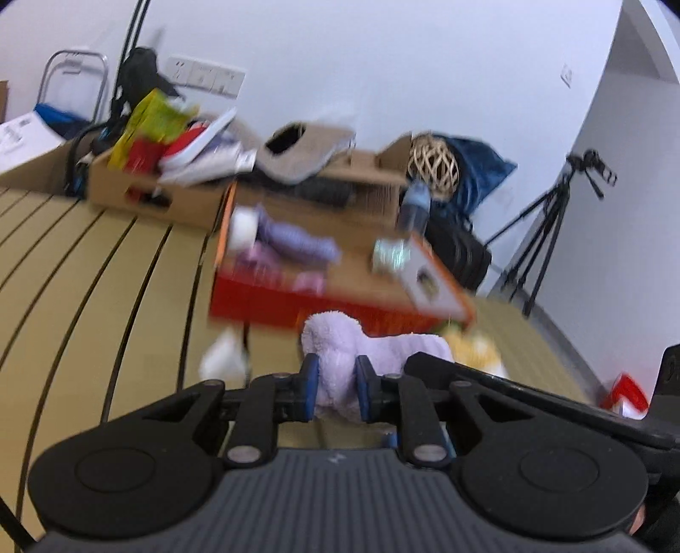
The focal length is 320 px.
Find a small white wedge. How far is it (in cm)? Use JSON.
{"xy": [223, 360], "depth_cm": 24.3}
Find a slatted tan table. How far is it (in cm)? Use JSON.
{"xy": [106, 277], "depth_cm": 28.6}
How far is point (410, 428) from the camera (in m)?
0.07
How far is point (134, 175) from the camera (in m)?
0.35
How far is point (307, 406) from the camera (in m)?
0.10
